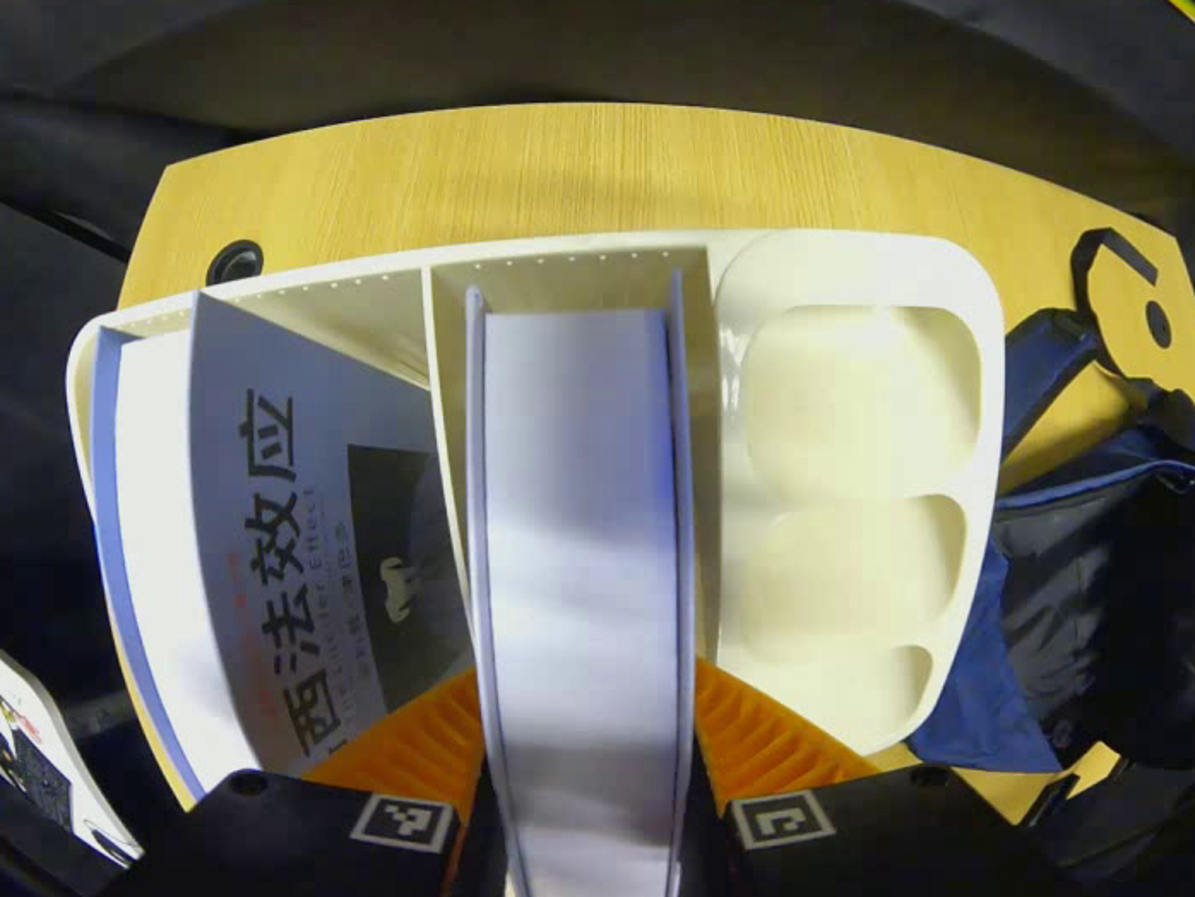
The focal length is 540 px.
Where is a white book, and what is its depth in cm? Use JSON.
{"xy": [581, 565], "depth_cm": 9.8}
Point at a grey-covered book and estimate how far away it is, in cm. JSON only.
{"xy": [300, 533], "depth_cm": 11.5}
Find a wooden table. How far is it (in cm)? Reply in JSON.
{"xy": [589, 165], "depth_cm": 32.6}
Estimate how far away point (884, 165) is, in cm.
31.8
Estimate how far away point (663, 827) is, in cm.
8.9
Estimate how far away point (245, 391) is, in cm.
9.9
